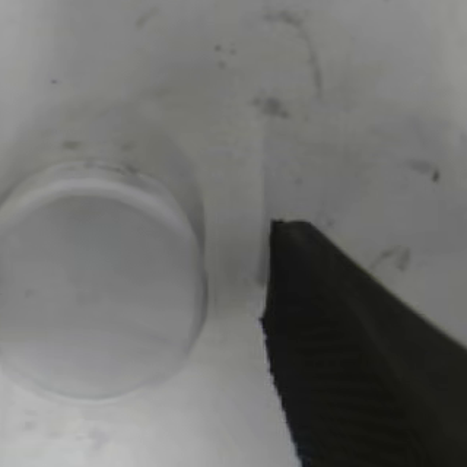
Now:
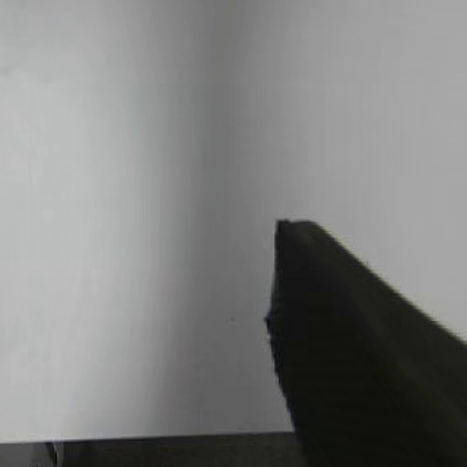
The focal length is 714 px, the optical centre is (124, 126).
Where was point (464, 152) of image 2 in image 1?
out of view
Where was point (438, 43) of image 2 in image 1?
out of view
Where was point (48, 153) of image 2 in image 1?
out of view
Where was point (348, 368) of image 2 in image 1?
on the gripper
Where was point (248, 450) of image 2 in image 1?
out of view
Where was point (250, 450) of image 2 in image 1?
out of view
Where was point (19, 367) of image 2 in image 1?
out of view
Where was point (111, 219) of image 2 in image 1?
out of view
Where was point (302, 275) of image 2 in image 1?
on the gripper
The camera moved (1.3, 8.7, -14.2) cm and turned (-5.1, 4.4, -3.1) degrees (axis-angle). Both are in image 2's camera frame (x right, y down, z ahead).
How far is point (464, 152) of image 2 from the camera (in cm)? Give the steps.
Match in image 1: out of view, so can't triangulate
Estimated depth ~ 29.8 cm
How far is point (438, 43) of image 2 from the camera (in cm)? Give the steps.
Match in image 1: out of view, so can't triangulate
Estimated depth ~ 28.4 cm
